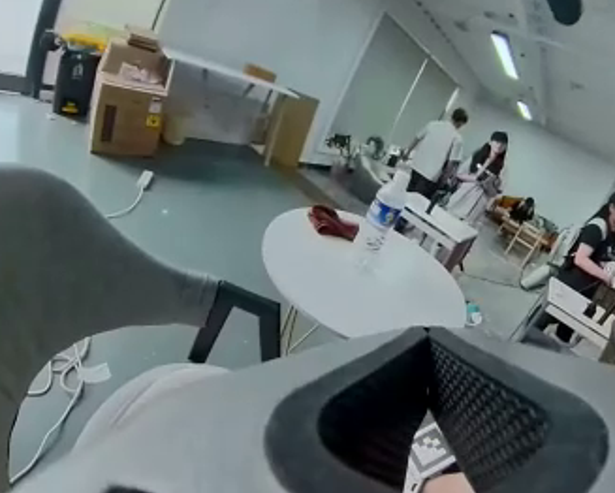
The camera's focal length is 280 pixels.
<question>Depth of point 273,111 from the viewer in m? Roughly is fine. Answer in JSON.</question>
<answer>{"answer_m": 2.9}</answer>
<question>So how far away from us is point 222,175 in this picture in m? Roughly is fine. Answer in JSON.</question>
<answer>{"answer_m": 2.3}</answer>
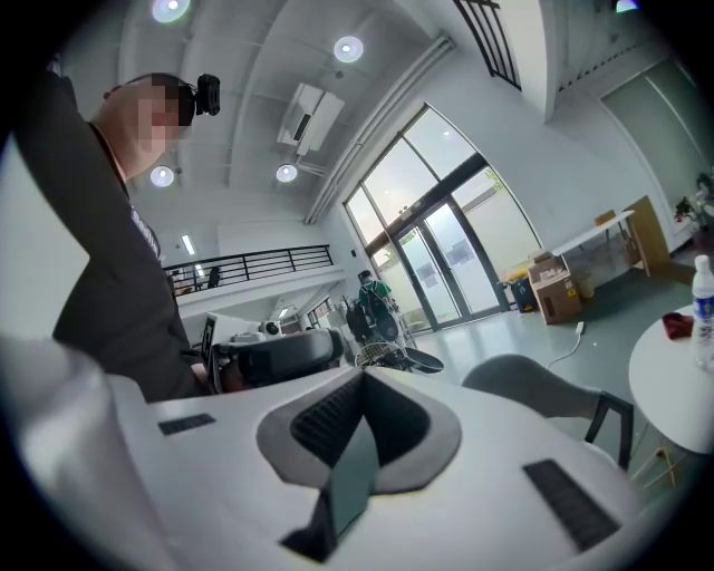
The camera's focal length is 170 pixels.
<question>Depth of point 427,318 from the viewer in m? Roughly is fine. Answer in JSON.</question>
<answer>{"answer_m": 3.5}</answer>
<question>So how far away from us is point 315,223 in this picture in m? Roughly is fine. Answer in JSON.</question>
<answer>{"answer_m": 5.2}</answer>
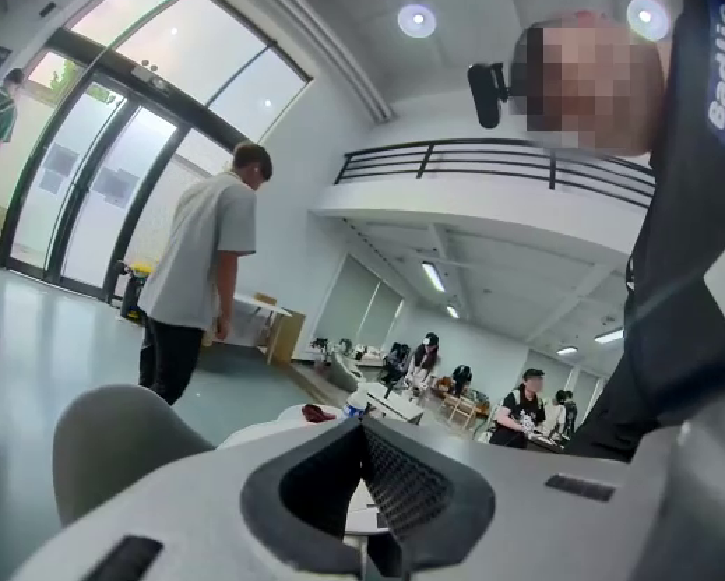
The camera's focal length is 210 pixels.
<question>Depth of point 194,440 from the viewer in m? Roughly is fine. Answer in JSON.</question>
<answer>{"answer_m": 0.3}</answer>
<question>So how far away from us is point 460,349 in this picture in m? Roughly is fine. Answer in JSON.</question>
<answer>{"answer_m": 5.2}</answer>
